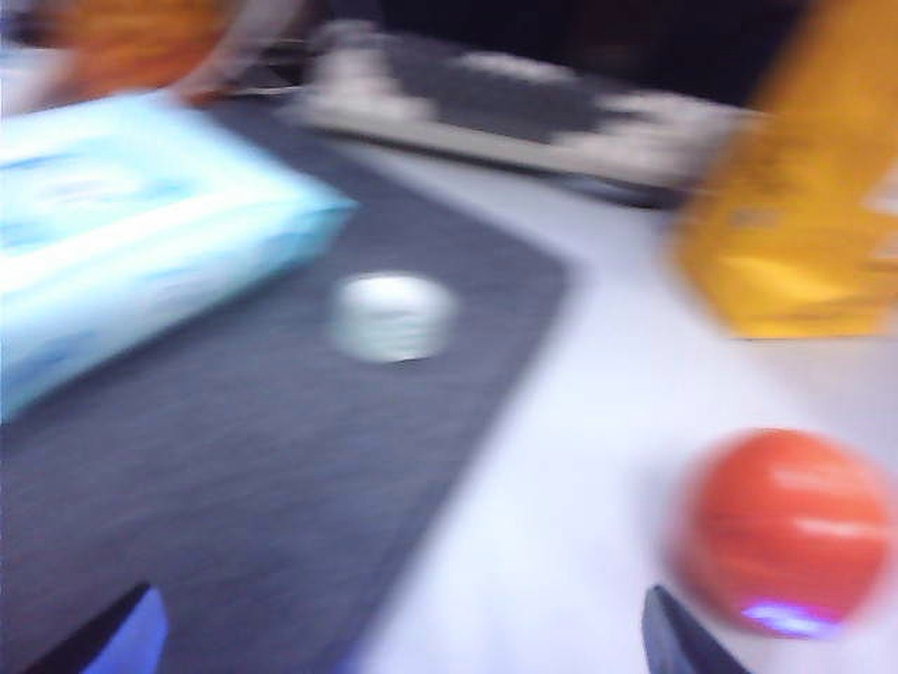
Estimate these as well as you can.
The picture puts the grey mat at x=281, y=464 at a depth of 22.6 centimeters.
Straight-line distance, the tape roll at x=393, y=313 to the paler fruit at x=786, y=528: 17.1 centimeters.
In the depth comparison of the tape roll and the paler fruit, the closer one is the paler fruit.
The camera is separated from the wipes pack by 23.8 centimeters.
